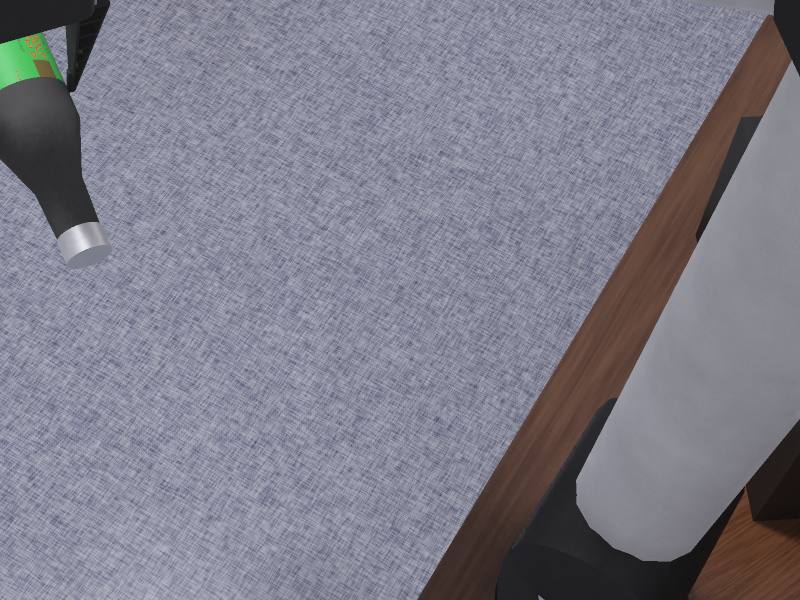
Operator: how far between the surface at (653, 542) and the bottle located at (48, 147)
Round it. Use a full sentence.
Robot: The distance from the surface at (653, 542) to the bottle located at (48, 147) is 0.4 meters.
Operator: whether the surface at (672, 261) is farther from the viewer than the surface at (794, 454)
Robot: yes
Operator: Assess if the surface at (417, 98) is at a larger distance from the camera than the bottle located at (48, 147).
Robot: yes
Operator: Could you work out the distance between the surface at (672, 261) and the surface at (487, 166)? Round it. Use a full sentence.
Robot: Taking depth into account, the surface at (672, 261) and the surface at (487, 166) are 1.0 meters apart.
Operator: Of the surface at (487, 166) and the surface at (309, 549), is the latter farther from the camera?
Robot: no
Operator: Assess if the surface at (524, 181) is at a larger distance from the camera than the surface at (653, 542).
Robot: yes
